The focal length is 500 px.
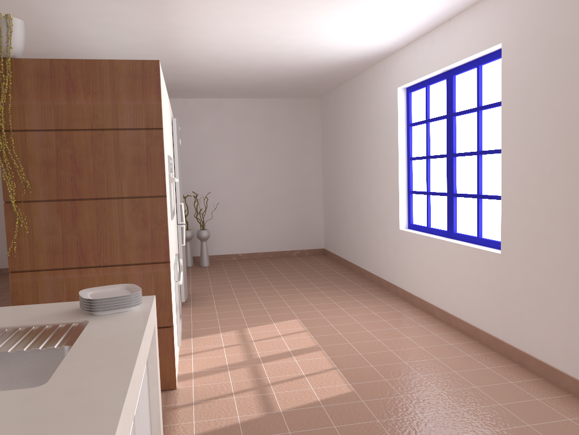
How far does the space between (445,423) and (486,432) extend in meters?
0.20

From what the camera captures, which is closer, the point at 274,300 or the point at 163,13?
the point at 163,13

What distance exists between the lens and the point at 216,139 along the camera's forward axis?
7.68 metres

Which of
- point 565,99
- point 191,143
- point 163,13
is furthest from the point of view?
point 191,143

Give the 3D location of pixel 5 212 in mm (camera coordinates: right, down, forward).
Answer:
(-1612, -30, 2845)

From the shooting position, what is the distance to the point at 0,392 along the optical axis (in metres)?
1.22

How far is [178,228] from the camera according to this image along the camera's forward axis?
501 cm

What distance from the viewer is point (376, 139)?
569 cm

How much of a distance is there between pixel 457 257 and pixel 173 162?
9.18ft

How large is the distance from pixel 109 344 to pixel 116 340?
0.11ft

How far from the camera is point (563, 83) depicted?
2.84 m

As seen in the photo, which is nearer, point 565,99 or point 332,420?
point 332,420

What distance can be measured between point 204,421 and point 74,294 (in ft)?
3.50

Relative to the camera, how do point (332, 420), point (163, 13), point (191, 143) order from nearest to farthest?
point (332, 420)
point (163, 13)
point (191, 143)

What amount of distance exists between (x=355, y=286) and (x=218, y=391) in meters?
2.99

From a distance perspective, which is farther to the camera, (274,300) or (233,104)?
(233,104)

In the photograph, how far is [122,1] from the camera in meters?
3.38

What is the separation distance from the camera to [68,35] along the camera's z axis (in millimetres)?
4106

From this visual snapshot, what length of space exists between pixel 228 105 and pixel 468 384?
226 inches

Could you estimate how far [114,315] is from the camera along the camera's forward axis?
1.89 metres

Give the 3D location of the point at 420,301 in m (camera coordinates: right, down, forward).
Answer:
(1.24, 0.80, 4.75)

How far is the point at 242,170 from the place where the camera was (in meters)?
7.80

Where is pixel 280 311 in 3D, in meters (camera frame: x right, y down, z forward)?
(-0.08, 0.90, 4.83)
